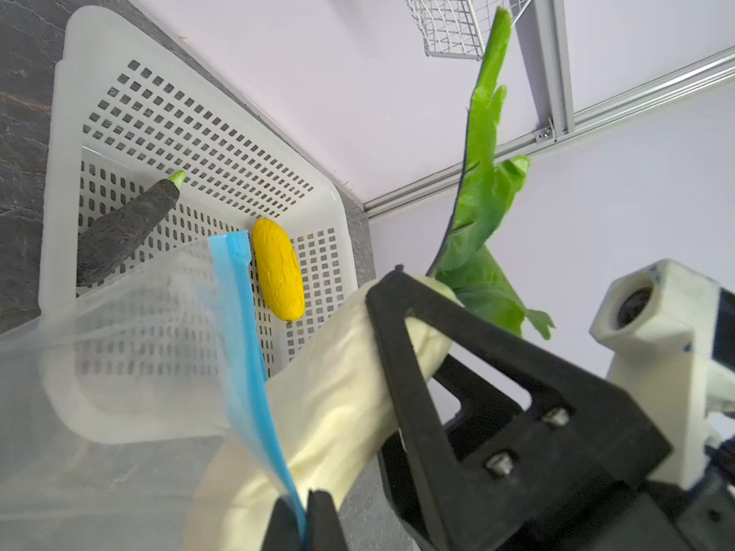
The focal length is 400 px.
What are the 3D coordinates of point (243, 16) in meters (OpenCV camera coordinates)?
(-0.160, -0.307, 0.499)

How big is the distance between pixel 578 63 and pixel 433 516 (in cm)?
75.3

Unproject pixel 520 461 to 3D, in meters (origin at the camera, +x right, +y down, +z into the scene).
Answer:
(0.040, 0.047, 0.116)

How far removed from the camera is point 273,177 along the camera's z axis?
44.8 centimetres

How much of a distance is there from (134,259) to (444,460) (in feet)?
1.051

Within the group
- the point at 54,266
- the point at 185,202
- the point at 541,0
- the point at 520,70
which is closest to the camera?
the point at 54,266

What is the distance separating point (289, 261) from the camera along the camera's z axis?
1.557ft

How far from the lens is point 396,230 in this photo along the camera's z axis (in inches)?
36.54

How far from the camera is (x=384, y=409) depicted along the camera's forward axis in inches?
5.30

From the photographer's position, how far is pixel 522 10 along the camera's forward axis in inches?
22.58

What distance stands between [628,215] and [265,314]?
25.09 inches

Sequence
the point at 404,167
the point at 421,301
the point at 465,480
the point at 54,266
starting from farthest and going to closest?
the point at 404,167 > the point at 54,266 > the point at 421,301 > the point at 465,480

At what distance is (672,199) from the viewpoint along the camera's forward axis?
2.470 feet

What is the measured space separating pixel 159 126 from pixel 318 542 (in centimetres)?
35.6

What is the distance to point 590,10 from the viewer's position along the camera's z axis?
61.4 cm

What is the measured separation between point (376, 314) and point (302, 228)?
395 mm

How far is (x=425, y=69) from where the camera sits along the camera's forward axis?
64.6cm

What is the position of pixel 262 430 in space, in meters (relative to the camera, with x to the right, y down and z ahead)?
(-0.024, 0.033, 0.088)

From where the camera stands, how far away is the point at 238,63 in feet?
1.819

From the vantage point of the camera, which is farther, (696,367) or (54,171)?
(54,171)

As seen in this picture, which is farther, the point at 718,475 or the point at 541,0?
the point at 541,0

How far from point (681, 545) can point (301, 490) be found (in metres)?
0.092

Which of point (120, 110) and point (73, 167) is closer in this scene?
point (73, 167)
